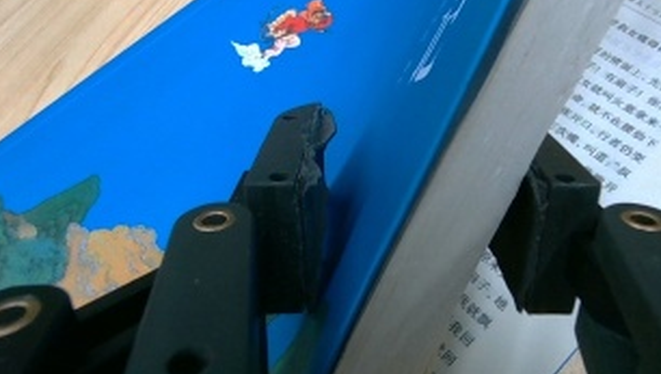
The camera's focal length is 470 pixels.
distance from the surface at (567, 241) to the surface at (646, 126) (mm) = 97
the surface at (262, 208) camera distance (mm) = 79
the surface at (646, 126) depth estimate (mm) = 142
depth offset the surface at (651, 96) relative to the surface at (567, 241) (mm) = 71
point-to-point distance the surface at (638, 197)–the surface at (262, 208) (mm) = 117
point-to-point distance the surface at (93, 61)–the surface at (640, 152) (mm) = 226
